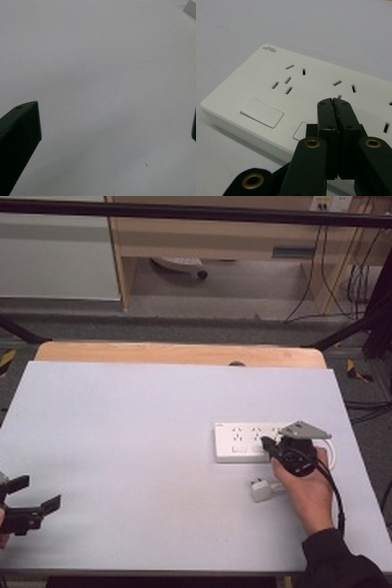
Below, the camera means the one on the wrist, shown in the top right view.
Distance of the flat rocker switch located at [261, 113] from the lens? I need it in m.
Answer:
about 0.129 m
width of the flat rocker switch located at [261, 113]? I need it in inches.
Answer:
about 0.5 in
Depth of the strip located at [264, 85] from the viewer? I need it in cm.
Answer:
about 14.6 cm
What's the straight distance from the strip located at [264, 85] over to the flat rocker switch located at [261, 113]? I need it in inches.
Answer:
about 1.1 in
